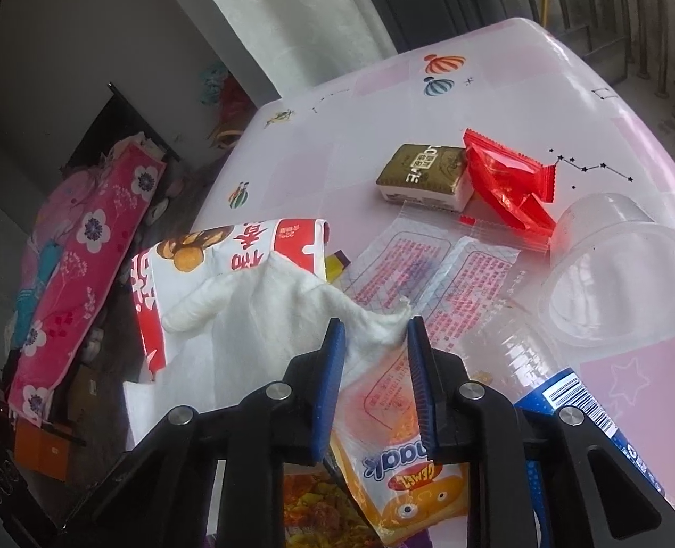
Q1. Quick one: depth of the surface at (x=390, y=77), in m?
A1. 0.415 m.

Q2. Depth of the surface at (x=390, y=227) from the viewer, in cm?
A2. 25.6 cm.

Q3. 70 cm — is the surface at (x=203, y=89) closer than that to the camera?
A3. No.

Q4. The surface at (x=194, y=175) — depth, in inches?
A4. 83.0 in.

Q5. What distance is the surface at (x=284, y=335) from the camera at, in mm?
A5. 139 mm.

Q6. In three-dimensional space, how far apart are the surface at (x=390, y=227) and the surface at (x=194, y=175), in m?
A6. 2.239 m.

